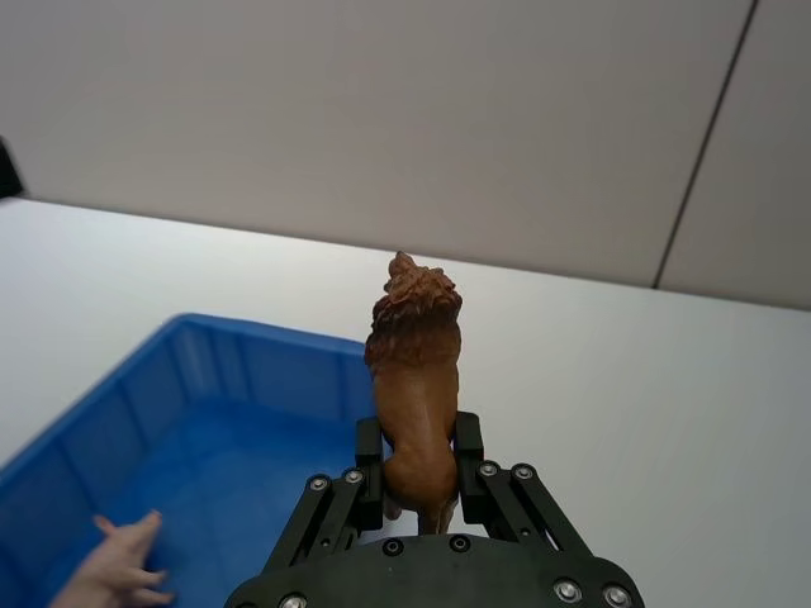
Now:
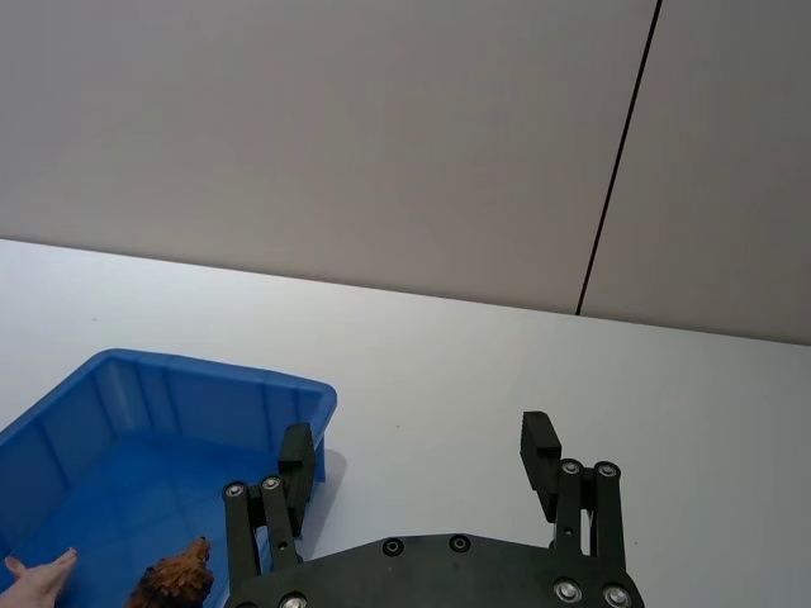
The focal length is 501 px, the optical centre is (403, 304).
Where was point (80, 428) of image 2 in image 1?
[157, 391]
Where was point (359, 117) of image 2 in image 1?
[431, 74]
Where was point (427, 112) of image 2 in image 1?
[506, 68]
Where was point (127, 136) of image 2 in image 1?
[191, 97]
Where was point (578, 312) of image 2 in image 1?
[656, 285]
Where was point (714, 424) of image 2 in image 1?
out of view
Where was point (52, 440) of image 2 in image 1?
[133, 402]
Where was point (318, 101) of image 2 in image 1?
[388, 58]
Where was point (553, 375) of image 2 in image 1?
[634, 353]
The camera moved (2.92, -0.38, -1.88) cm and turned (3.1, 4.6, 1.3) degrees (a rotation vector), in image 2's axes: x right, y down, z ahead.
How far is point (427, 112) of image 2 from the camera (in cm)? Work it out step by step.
Same point in image 1: (506, 68)
Lens distortion: small
Without the rotation = (506, 68) rotated by (-3.1, -4.6, -1.3) degrees = (458, 101)
Parallax in x = 458 - 427 = 31 px
Pixels from centre = 458 - 403 = 55 px
Depth = (focal length × move right - pixels from centre × move ahead) / parallax = (501 × 2.92 - 55 × (-1.88)) / 31 = (1462.92 - (-103.4)) / 31 = 1566.32 / 31 = 50.5 cm
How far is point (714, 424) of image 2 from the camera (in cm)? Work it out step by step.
Same point in image 1: out of view, so can't triangulate
Estimated depth ≈ 43.1 cm
